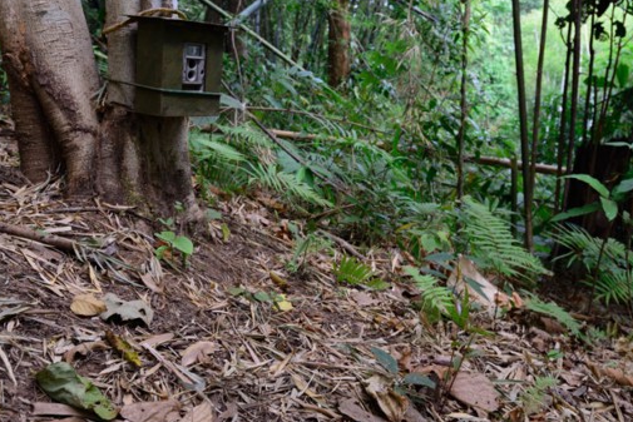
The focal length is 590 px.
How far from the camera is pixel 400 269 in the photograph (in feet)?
8.10

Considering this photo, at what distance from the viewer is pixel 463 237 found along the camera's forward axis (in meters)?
2.59

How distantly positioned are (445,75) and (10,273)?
240 cm

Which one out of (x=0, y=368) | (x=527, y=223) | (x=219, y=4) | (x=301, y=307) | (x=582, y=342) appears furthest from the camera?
(x=219, y=4)

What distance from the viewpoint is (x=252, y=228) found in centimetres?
234

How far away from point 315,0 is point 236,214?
98.3 inches

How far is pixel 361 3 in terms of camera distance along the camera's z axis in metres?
6.21

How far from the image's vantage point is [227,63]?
385 centimetres

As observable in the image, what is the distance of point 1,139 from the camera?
235 centimetres

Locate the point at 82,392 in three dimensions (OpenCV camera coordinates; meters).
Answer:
(-0.47, 0.36, 1.21)

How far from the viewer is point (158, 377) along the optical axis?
4.52 feet

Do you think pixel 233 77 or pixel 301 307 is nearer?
pixel 301 307

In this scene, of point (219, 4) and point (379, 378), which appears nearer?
point (379, 378)

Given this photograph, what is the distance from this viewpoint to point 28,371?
4.10 feet

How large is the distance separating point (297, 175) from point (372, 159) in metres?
0.59

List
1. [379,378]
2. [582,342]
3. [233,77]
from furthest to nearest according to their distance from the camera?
1. [233,77]
2. [582,342]
3. [379,378]

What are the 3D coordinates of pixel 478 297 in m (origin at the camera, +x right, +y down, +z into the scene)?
(0.65, 0.34, 2.37)

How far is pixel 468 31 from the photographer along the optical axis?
8.49 ft

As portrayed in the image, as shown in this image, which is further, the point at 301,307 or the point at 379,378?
the point at 301,307

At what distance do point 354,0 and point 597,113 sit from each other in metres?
3.35

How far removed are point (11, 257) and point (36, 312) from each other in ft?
0.78

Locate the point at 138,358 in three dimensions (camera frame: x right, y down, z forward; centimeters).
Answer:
(-41, 34, 140)

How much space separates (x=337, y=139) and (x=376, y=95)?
1248 millimetres
